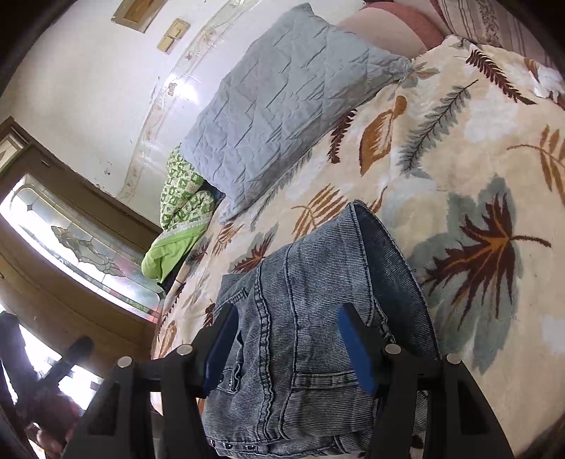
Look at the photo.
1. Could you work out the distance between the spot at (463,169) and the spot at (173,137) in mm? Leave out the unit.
1152
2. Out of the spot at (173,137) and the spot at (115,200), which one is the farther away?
spot at (115,200)
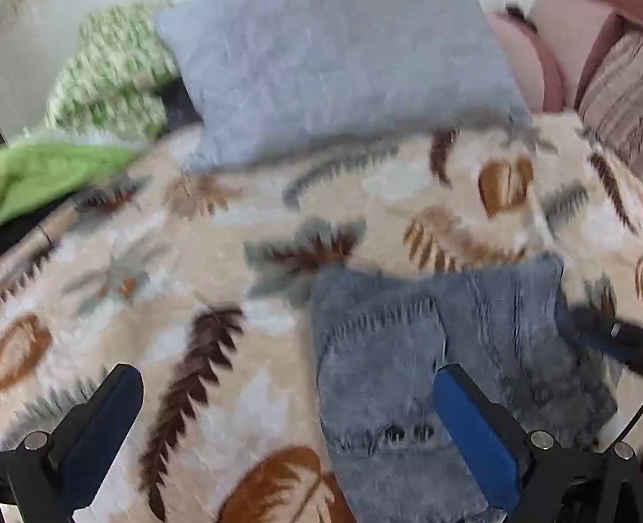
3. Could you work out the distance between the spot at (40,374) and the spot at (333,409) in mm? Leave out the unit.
336
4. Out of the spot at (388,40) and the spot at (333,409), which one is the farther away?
spot at (388,40)
